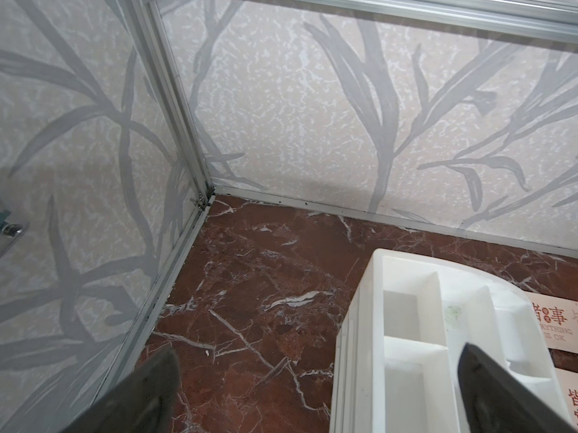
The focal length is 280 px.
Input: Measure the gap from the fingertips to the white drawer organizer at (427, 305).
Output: It measures 20.3 centimetres.
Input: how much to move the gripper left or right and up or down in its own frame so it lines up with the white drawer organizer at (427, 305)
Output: It's 10.5 centimetres to the right and 11.2 centimetres down in the gripper's frame.
